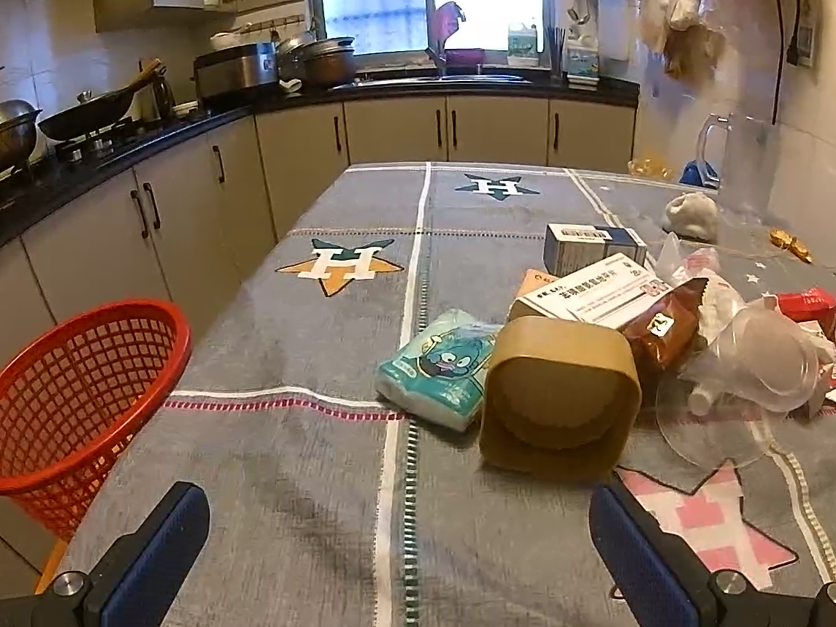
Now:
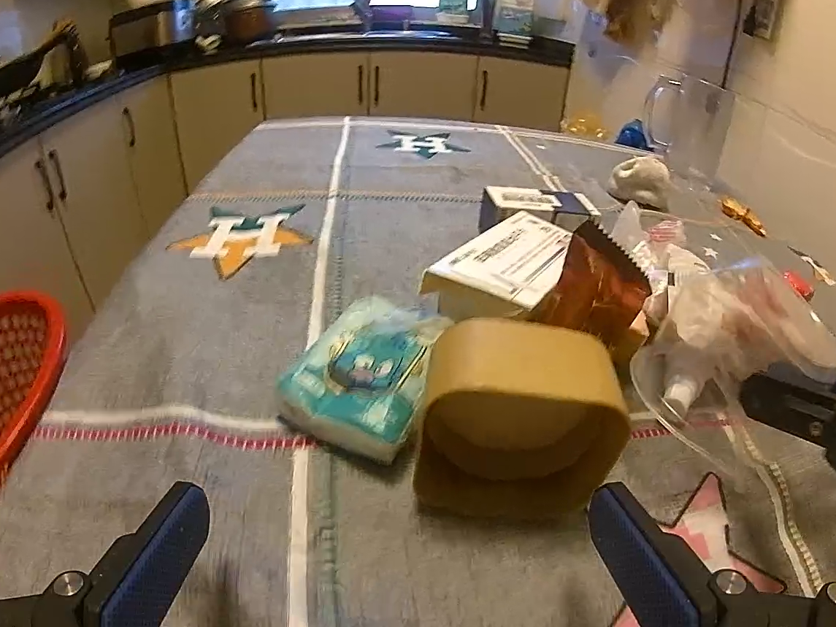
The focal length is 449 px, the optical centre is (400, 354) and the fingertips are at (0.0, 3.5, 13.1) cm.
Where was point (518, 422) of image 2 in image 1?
[559, 395]
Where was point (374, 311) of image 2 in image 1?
[459, 321]
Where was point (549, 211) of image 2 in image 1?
[601, 243]
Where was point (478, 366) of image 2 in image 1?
[527, 343]
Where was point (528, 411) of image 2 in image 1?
[567, 385]
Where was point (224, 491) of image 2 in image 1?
[330, 449]
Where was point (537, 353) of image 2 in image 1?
[573, 337]
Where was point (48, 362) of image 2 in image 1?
[176, 353]
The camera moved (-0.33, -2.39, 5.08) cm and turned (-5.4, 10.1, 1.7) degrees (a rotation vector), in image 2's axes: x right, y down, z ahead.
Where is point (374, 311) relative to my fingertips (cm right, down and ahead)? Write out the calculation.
In image 1: (459, 321)
Lens distortion: small
Corrected for the turn = (459, 321) rotated by (5.4, -10.1, -1.7) degrees = (378, 278)
Shift in y = 278 - 311 = -33 px
Pixels from centre = 278 - 354 = -76 px
Depth = (focal length · move down - pixels from centre · move ahead) / shift = (449 · (-2.39) - (-76) · 5.08) / (-33) = (-1073.11 - (-386.08)) / (-33) = -687.03 / (-33) = 20.8 cm
Right of the camera = (x - centre x) · depth / focal length = (374 - 400) · 20.8 / 449 = -1.2 cm
Down from the camera = (y - centre y) · depth / focal length = (311 - 354) · 20.8 / 449 = -2.0 cm
Offset = (right, down, depth) - fingertips = (-1.2, -2.0, 20.8) - (0.0, 3.5, 13.1) = (-1.2, -5.5, 7.7) cm
Between the fingers? no
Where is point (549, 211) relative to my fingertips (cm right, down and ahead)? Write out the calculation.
In image 1: (601, 243)
Lens distortion: too large to triangulate
Depth by eye ≈ 27.3 cm
Right of the camera ≈ 9.8 cm
Down from the camera ≈ -9.4 cm
Offset = (right, down, depth) - fingertips = (9.8, -9.4, 27.3) - (0.0, 3.5, 13.1) = (9.8, -12.9, 14.2) cm
Between the fingers? no
